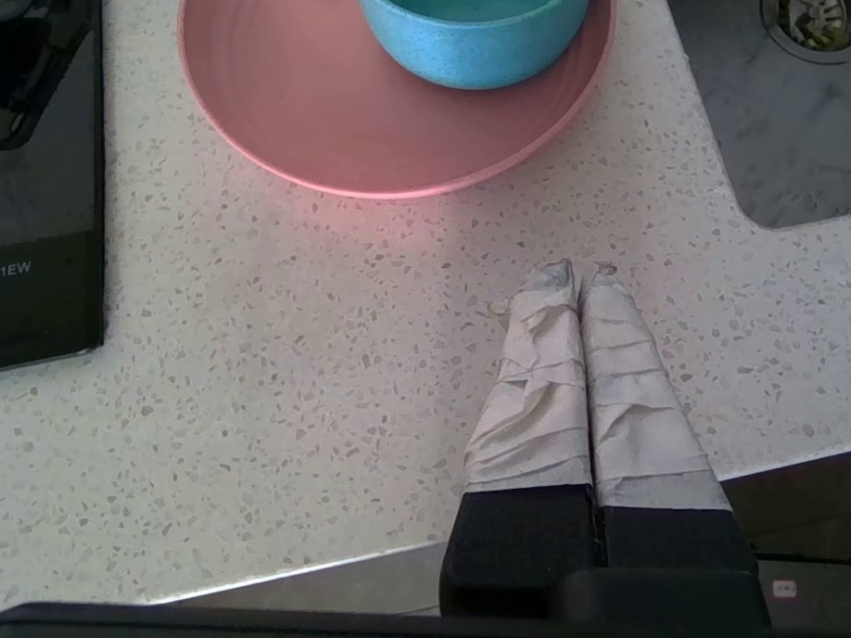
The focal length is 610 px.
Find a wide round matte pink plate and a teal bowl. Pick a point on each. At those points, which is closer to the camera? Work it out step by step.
Wide round matte pink plate: at (368, 133), depth ≈ 28.6 cm
Teal bowl: at (476, 27), depth ≈ 25.0 cm
Comparison: 25.0 < 28.6
Closer to the camera: teal bowl
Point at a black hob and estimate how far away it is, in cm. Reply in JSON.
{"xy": [10, 61], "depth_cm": 30.5}
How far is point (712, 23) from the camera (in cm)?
32.3
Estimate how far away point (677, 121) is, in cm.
30.3
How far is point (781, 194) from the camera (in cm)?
29.3
